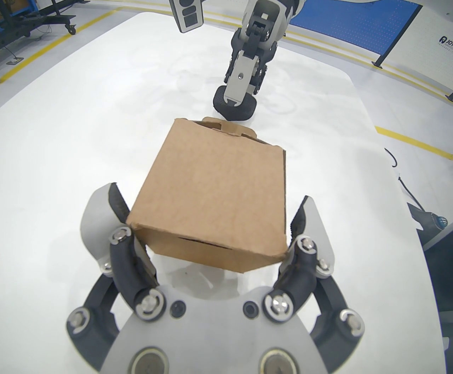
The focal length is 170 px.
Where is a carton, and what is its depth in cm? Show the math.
Position in the image: (216, 198)
Endpoints: (146, 177), (285, 209)
Span in the image = sqrt((285 - 146)^2 + (209 - 177)^2) = 143 px
Actual span: about 7.8 cm
Distance from the camera = focal length * actual span / span in the image = 170 * 7.8 / 143 = 9.3 cm
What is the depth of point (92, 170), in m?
0.175
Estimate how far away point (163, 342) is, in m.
0.048
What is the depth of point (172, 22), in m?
0.413
